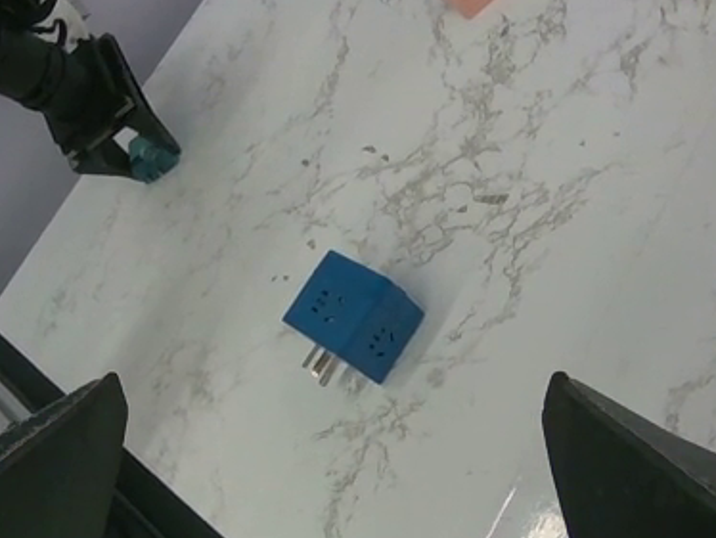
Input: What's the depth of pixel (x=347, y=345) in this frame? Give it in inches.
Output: 18.3 inches.
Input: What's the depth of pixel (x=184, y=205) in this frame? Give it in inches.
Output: 27.5 inches.
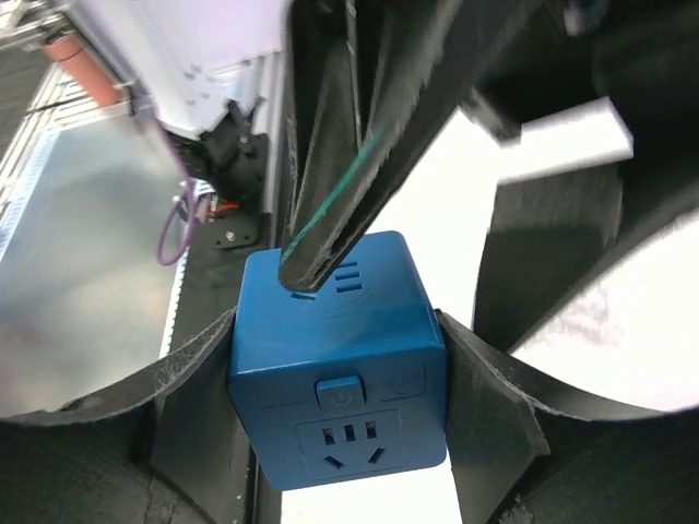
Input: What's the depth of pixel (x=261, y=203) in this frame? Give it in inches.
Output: 22.5 inches.
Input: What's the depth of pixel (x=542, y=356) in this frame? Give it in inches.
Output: 15.4 inches.
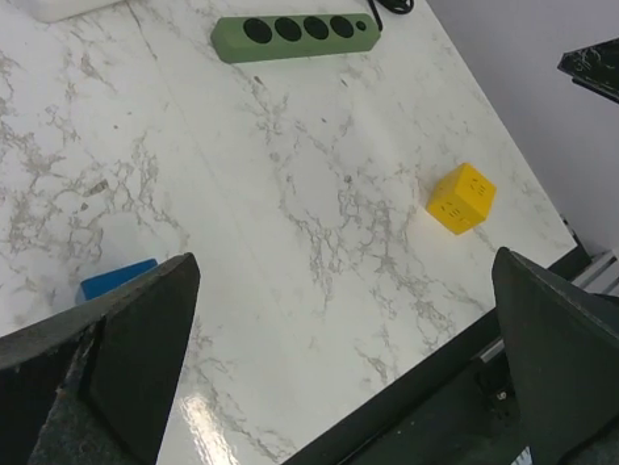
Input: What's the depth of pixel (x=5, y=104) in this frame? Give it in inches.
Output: 19.0 inches.
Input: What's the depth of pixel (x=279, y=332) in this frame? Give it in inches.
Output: 20.4 inches.
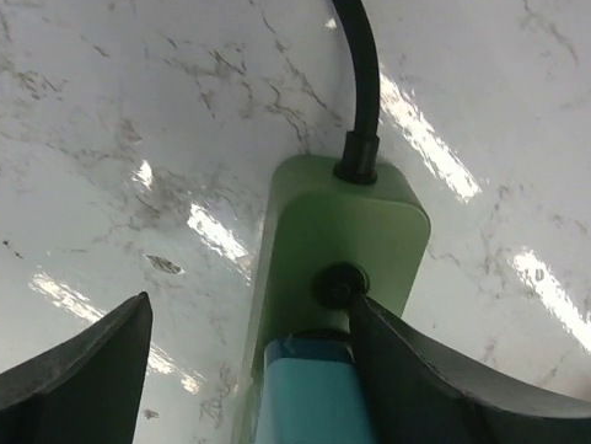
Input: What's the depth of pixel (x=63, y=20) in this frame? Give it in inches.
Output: 5.3 inches.
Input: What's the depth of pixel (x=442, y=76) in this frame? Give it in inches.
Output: 6.0 inches.
